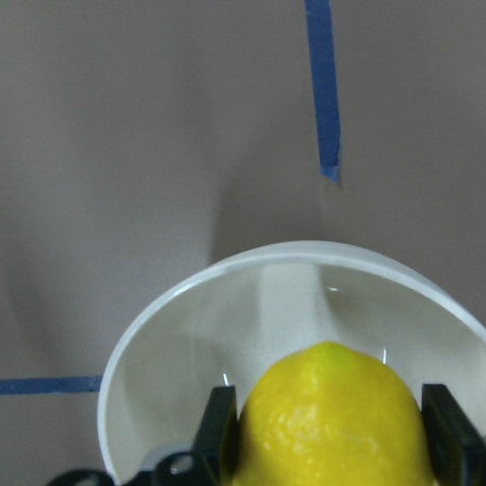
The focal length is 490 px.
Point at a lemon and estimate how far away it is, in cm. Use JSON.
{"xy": [330, 418], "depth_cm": 12.7}
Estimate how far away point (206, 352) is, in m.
0.234
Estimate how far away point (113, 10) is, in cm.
20.2
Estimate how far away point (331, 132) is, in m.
0.206
